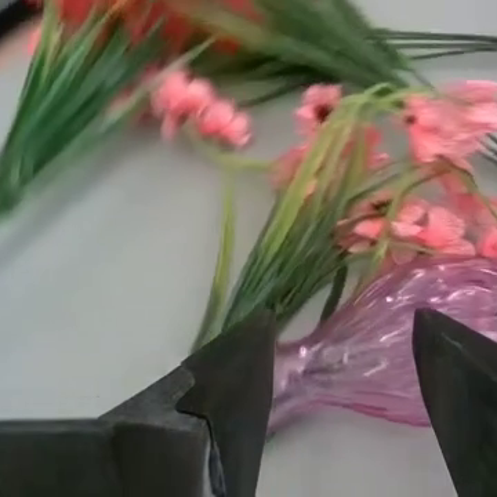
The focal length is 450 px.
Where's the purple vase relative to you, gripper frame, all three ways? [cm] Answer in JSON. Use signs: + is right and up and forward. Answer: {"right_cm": 0.3, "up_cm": -2.7, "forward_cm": 2.4}
